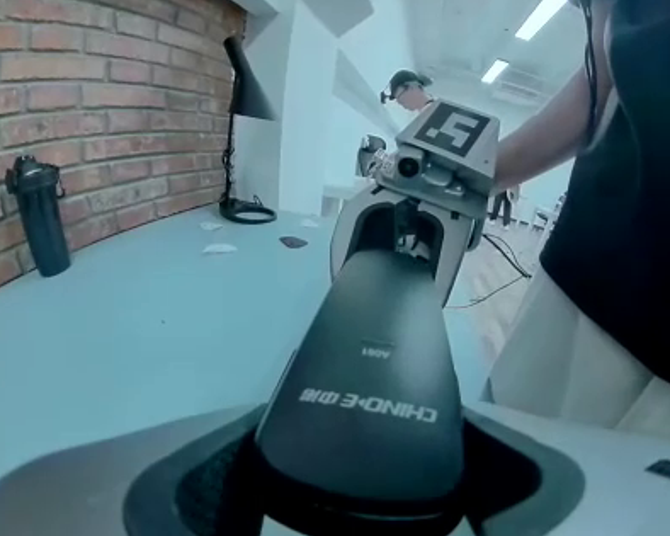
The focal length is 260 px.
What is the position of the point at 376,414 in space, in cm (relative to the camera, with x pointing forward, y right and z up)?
(8.1, 1.4, -5.1)

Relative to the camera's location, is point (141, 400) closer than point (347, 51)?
Yes

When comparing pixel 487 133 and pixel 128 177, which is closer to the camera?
pixel 487 133

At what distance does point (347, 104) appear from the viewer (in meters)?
1.937

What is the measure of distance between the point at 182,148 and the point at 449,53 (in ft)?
16.778

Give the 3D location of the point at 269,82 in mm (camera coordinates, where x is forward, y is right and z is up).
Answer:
(753, -228, 624)

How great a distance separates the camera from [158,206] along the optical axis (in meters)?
0.646

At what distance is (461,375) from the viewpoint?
0.902 ft

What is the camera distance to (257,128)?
0.832 meters

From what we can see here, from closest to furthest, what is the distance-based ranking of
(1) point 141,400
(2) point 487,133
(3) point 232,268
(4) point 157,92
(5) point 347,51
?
(2) point 487,133 → (1) point 141,400 → (3) point 232,268 → (4) point 157,92 → (5) point 347,51

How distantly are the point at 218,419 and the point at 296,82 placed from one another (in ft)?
3.298

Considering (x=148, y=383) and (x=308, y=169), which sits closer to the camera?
(x=148, y=383)

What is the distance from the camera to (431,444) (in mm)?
70

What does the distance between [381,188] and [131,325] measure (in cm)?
35.2

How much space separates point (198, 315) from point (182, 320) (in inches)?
0.85

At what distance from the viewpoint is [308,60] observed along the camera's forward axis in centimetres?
80.6

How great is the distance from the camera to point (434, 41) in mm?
3235

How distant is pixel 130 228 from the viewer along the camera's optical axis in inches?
22.50

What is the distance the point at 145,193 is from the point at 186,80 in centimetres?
33.9

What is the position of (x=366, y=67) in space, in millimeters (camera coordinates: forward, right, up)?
(1547, 199, 1426)

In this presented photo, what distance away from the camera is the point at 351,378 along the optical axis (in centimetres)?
9.4

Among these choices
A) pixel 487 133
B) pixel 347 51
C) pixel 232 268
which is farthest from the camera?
pixel 347 51

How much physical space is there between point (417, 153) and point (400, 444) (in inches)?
8.16
